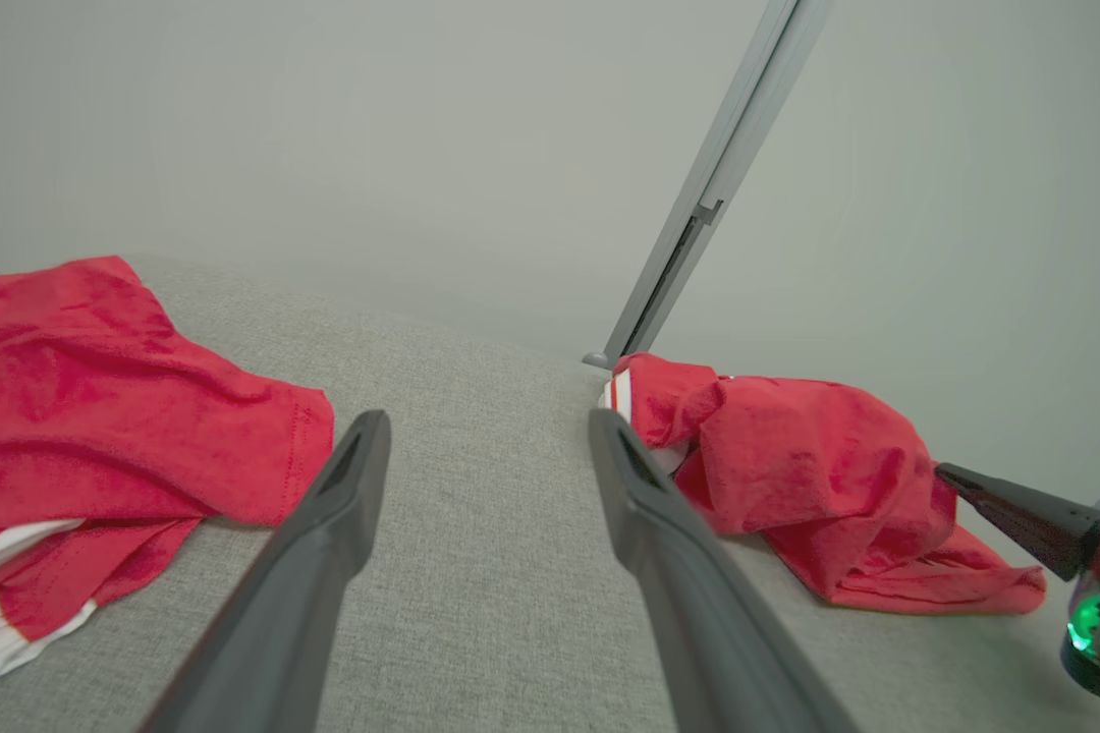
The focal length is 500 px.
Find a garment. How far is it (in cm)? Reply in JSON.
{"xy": [816, 478], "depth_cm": 24.7}
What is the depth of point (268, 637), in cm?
6.1
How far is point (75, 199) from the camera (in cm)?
66.1
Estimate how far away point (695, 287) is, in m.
0.73
